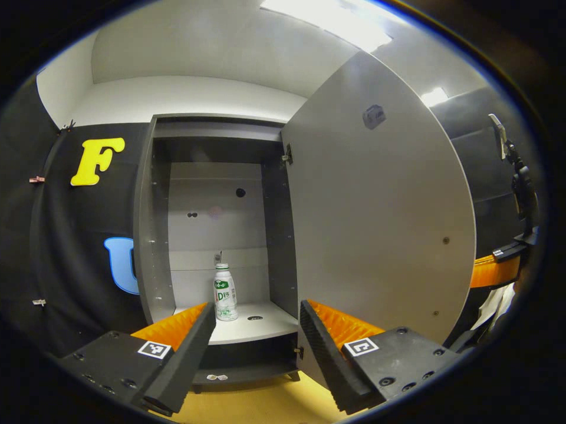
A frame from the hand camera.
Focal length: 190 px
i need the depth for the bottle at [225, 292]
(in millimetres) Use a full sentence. The bottle at [225, 292] is at a depth of 488 millimetres.
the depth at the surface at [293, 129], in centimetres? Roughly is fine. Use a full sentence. Along the camera's viewing axis, the surface at [293, 129] is 45 centimetres out.
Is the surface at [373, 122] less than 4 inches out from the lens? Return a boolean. false
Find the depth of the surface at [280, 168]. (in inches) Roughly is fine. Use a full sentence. The z-distance from the camera to the surface at [280, 168] is 21 inches.
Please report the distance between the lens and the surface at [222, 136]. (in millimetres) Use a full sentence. The distance from the camera to the surface at [222, 136] is 453 millimetres.
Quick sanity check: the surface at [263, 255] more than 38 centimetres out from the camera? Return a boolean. true
